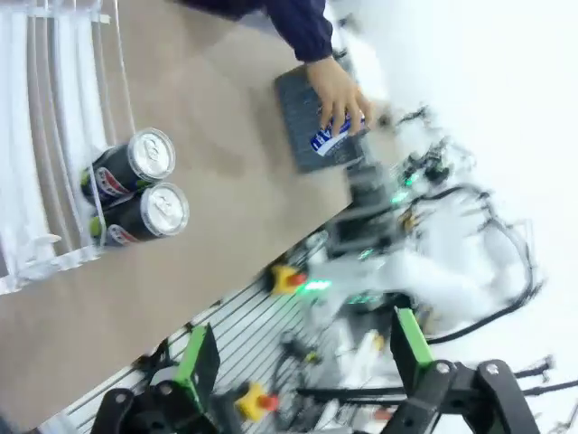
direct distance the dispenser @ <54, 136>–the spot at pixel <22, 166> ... 6.3 cm.
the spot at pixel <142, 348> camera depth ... 41.6 cm.
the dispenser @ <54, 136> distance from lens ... 33.4 cm.
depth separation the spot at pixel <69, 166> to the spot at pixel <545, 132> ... 249.6 cm.
